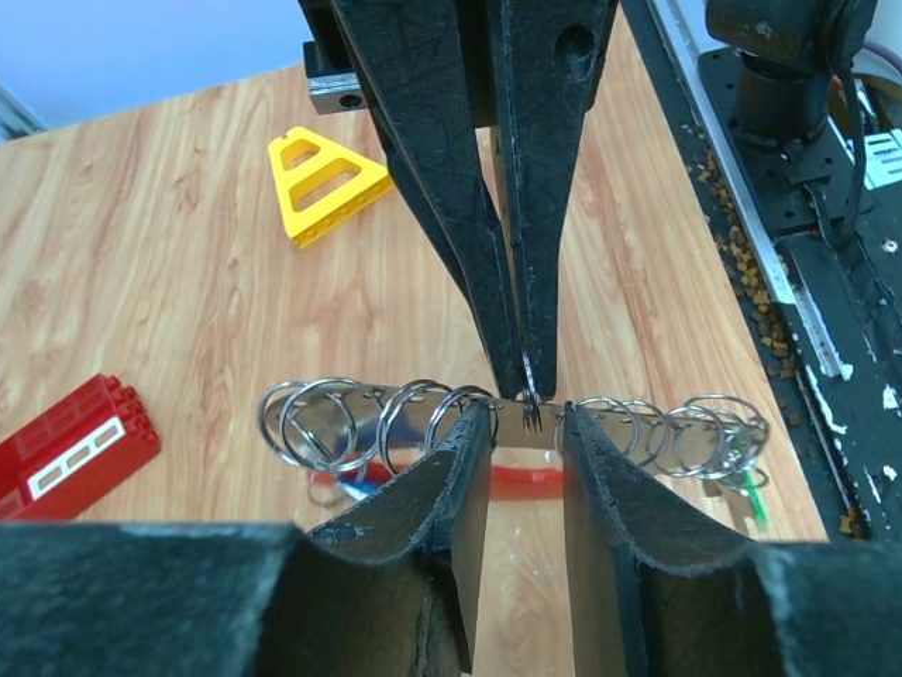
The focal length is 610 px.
If you had to point to where the small red block @ 88,443 is, would you point right or left of centre?
left
If the arm carries something sideways from the yellow triangle to the small red block @ 88,443, which direction does it move across the picture, left or right?
left
Relative to the yellow triangle, does the gripper go away from or toward it when sliding slightly right in the camera's view?
away from
If this image loads line by line from the bottom up, which of the small red block @ 88,443 or the yellow triangle appears on screen first?
the small red block
